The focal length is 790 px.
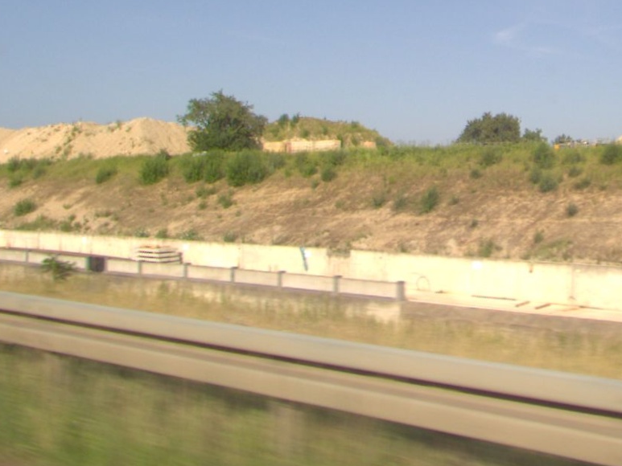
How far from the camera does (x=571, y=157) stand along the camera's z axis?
50.8 meters

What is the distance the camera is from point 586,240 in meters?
41.5

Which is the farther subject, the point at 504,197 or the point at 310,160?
the point at 310,160

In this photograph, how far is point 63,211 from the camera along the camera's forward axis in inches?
3146

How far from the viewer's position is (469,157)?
57.2m

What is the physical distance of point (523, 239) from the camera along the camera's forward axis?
4398cm

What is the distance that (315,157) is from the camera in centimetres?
6713

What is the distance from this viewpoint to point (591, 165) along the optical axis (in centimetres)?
4977

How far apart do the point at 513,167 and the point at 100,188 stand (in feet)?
143

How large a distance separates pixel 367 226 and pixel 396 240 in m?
4.07

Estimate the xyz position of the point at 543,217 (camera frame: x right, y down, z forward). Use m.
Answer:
(13.79, -0.80, 45.86)

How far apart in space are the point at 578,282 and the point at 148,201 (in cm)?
4799

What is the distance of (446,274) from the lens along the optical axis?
36254 mm

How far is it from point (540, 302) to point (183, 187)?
45.8 metres

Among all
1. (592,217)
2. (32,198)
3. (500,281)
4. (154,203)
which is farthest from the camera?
(32,198)

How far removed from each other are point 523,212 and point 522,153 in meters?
9.90

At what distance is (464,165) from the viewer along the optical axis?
2239 inches

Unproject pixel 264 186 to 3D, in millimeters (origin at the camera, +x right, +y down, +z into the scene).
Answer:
(-3602, -3696, 66758)

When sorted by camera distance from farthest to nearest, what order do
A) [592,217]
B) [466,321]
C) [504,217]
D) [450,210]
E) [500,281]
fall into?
1. [450,210]
2. [504,217]
3. [592,217]
4. [500,281]
5. [466,321]

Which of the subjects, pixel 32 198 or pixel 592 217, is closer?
pixel 592 217

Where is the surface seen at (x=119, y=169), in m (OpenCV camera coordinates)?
(-18.62, -6.39, 85.18)

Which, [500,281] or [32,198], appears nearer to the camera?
[500,281]

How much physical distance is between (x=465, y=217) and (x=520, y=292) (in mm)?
15920
